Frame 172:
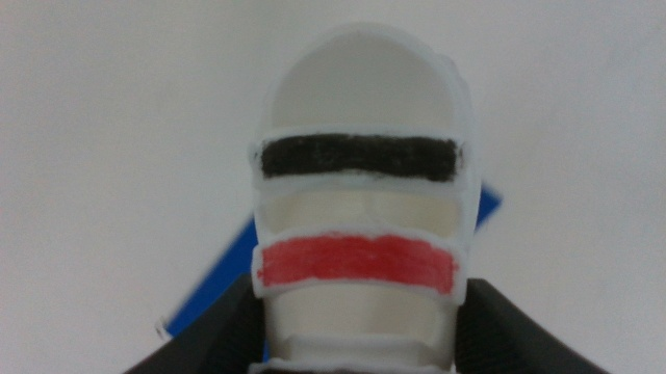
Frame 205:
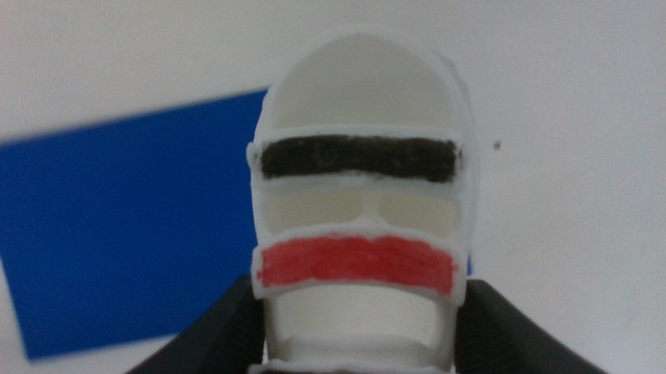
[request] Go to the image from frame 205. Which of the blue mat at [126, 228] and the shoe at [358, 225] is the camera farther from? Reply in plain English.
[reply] The blue mat lies farther out.
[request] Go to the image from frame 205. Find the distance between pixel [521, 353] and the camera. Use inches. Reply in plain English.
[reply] It's roughly 3.2 in from the lens.
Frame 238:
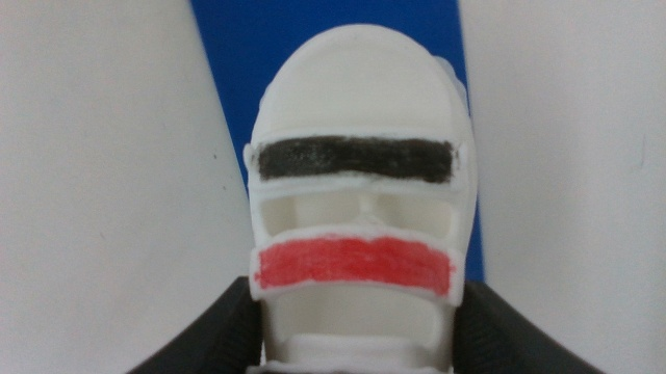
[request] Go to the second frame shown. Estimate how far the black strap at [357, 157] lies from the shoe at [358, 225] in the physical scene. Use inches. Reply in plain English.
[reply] Roughly 0.5 in.
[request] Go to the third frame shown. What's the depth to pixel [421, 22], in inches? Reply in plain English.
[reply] It's 7.1 in away.
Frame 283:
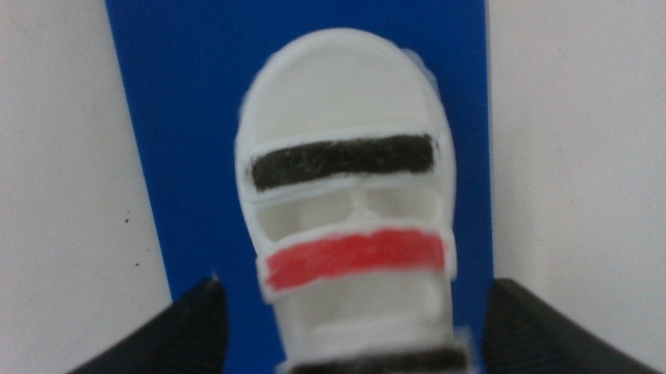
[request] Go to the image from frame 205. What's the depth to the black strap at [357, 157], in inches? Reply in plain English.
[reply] Roughly 3.7 in from the viewpoint.
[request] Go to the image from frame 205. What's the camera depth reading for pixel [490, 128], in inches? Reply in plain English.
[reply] Its depth is about 7.6 in.
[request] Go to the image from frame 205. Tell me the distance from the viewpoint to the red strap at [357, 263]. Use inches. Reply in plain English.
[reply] It's about 3.5 in away.
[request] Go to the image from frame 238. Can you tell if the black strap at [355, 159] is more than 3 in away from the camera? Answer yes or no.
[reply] yes
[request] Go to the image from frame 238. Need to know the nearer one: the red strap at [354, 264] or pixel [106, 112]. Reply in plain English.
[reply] That's the red strap at [354, 264].
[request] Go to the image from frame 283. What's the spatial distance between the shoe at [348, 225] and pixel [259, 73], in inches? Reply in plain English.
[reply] Looks like 2.1 in.
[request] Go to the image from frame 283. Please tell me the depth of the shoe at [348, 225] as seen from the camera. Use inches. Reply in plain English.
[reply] Maybe 3.6 in.
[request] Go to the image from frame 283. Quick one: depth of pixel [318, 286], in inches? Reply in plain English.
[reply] Estimated at 3.6 in.
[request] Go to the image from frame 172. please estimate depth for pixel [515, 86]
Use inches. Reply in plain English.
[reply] Estimated at 8.6 in.
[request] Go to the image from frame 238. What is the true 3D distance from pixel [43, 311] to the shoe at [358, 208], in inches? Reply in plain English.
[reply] It comes to 6.0 in.
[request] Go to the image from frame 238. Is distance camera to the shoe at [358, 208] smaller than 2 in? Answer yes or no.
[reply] no
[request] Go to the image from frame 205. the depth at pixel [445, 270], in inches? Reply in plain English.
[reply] About 5.3 in from the camera.
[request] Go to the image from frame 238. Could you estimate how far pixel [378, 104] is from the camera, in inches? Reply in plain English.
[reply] I'd estimate 3.9 in.
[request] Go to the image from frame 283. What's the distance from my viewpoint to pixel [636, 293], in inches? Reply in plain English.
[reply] Approximately 5.6 in.
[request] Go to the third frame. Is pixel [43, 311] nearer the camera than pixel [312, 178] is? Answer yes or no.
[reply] no
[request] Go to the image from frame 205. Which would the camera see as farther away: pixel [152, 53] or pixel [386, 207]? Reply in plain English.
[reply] The more distant is pixel [152, 53].
